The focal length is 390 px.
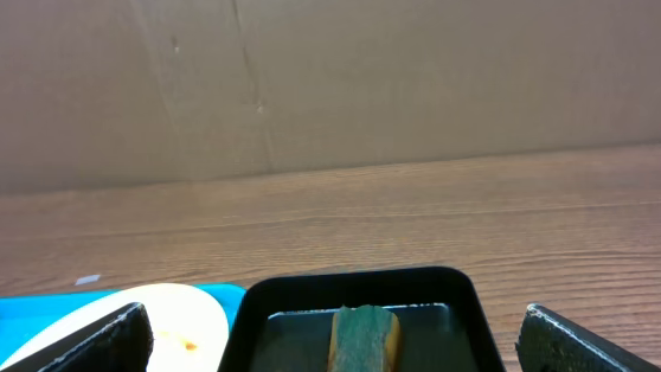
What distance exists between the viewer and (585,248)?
1.261 feet

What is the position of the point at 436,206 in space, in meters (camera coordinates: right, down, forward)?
(0.136, 0.027, 0.493)

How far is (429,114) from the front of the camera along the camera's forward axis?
0.593 meters

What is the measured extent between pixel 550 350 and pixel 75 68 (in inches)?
28.20

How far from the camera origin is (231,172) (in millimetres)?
667

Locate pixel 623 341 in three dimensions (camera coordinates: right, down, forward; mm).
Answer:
(220, 117, 285)

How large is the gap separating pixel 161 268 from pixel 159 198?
20.8 centimetres

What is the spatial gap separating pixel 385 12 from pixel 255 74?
8.26 inches

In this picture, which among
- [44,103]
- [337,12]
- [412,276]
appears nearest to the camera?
[412,276]

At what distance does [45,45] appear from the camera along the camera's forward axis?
1.913ft

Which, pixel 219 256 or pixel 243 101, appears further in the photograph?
pixel 243 101

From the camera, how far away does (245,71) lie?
0.580 metres

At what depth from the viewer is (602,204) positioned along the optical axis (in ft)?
1.477

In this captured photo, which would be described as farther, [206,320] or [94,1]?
[94,1]

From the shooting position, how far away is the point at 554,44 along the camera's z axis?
1.748 feet

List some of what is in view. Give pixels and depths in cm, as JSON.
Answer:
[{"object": "sponge", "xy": [363, 345], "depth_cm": 27.6}]

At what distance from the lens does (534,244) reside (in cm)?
40.1

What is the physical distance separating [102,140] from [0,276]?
0.858 feet
